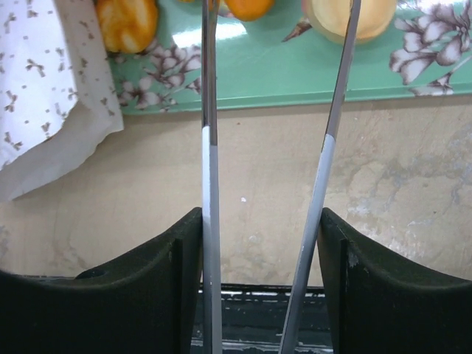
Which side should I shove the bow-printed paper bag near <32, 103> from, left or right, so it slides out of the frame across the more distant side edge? left
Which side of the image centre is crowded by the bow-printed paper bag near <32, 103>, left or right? left
